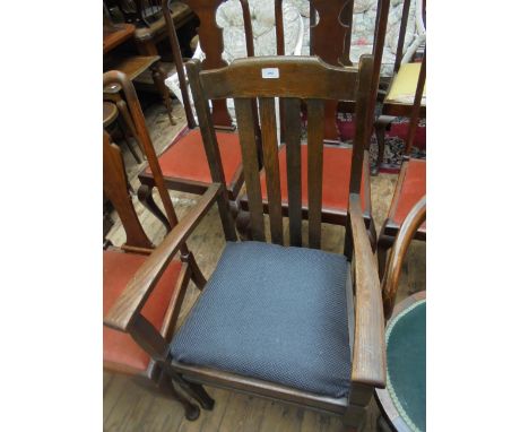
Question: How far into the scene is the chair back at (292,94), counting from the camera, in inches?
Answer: 47.4

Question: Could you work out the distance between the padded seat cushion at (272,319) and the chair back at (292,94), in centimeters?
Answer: 64.5

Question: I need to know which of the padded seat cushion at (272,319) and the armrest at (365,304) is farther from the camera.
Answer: padded seat cushion

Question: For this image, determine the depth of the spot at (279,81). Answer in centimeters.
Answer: 119.9

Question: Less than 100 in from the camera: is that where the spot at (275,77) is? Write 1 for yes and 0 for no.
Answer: 1

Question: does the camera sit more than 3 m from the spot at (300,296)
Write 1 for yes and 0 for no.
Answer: 0

